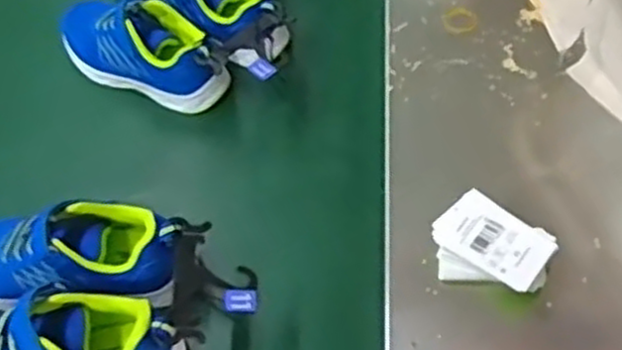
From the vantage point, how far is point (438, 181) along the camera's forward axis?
0.650 metres

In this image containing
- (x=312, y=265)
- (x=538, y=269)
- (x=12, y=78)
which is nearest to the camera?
(x=538, y=269)

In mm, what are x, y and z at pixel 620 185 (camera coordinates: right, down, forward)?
(261, 9, 639)

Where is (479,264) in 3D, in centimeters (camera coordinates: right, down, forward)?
(12.6, 6.7, 57.2)

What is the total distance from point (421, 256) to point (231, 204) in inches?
7.05

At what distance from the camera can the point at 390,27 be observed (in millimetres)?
774

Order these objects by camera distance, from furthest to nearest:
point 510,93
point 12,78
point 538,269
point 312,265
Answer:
point 12,78 → point 510,93 → point 312,265 → point 538,269

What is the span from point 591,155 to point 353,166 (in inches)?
8.28

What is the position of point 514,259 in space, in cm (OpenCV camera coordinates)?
(15.2, 6.3, 57.2)

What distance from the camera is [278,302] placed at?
0.623 meters

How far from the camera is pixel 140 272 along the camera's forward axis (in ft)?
1.967

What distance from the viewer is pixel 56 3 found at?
1.386 m

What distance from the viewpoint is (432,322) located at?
57.4cm

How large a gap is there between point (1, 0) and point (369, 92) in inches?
32.93

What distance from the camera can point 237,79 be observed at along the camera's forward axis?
785mm

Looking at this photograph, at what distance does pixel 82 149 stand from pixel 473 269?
35.35 inches

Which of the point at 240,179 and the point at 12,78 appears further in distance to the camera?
the point at 12,78

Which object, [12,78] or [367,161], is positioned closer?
[367,161]

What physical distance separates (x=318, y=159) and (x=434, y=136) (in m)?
0.107

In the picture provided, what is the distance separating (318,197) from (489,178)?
14.9 centimetres

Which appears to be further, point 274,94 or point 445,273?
point 274,94

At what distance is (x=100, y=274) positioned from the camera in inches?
23.22

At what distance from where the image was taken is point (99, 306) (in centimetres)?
57.9
